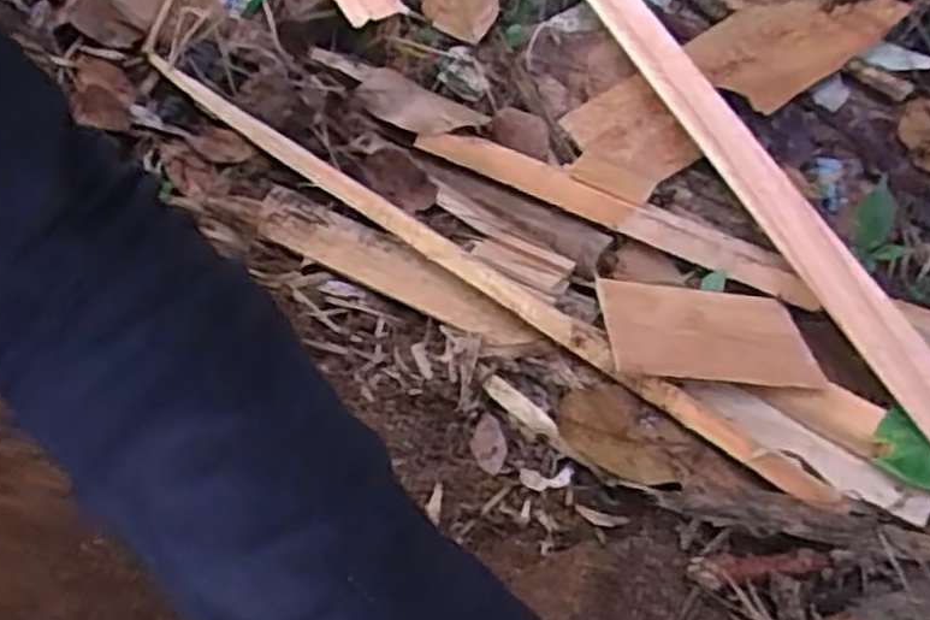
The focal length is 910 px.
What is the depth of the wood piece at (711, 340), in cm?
66.3
